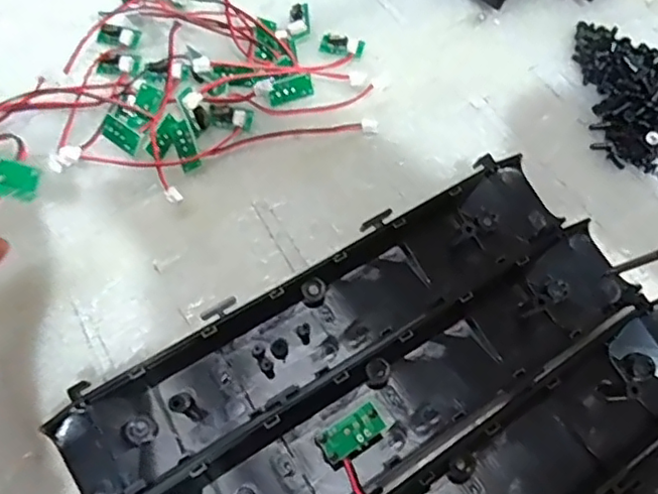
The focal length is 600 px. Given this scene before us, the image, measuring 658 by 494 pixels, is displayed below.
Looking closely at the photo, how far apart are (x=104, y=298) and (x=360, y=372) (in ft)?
0.48

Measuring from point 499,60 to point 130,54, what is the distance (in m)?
0.24

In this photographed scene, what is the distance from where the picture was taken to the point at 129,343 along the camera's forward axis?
318mm

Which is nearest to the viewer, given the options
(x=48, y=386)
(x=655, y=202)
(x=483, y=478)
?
(x=483, y=478)

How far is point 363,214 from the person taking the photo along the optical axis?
1.135 ft

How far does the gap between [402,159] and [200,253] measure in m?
0.13

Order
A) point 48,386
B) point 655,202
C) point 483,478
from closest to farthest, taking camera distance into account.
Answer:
point 483,478
point 48,386
point 655,202

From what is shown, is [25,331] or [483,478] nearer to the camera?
[483,478]

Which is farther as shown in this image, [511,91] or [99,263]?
[511,91]

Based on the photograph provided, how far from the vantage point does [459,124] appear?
37.3cm

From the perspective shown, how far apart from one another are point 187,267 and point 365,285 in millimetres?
98

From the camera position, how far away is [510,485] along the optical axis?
0.28 meters

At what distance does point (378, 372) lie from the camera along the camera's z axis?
293 mm

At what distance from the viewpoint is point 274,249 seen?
0.34m

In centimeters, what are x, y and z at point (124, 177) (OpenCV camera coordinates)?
(-11.9, -4.0, 35.9)

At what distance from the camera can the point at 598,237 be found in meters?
0.34

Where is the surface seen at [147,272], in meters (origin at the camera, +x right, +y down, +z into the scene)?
(-0.099, 0.014, 0.335)

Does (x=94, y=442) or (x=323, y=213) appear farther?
(x=323, y=213)

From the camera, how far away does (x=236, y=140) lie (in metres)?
0.37

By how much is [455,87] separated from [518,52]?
0.180 feet

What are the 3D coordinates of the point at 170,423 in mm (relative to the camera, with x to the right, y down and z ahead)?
(-76, 85, 294)

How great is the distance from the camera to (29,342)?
1.046 feet
